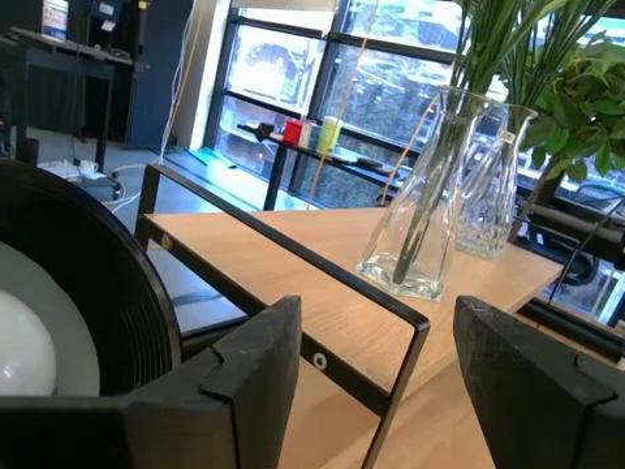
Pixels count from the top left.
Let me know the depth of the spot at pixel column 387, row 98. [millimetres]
3603 mm

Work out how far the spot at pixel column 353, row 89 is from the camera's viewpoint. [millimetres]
3774 mm

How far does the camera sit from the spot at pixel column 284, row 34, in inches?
171.3 in

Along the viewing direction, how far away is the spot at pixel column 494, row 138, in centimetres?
40.5 cm

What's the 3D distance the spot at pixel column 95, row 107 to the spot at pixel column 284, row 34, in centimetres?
199.2 cm

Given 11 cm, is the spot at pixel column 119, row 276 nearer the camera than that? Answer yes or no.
no

